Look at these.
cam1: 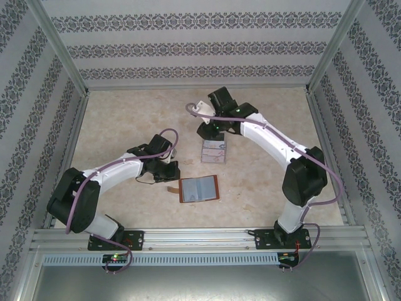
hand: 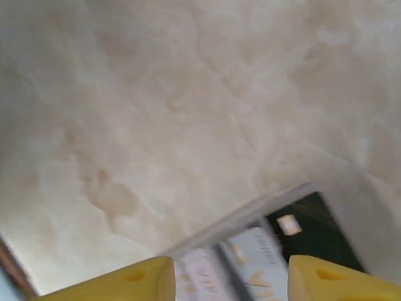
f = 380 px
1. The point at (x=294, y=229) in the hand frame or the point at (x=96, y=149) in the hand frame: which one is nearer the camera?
point at (x=294, y=229) in the hand frame
